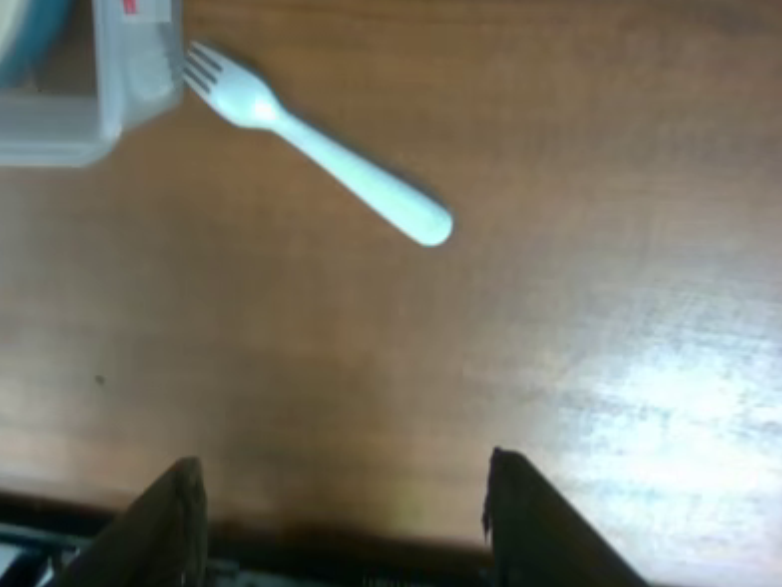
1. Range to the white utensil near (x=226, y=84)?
About 322 millimetres.
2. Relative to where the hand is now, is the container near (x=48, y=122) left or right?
Left.
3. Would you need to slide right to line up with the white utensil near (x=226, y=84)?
No.
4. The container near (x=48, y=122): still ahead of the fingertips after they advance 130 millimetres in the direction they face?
Yes.
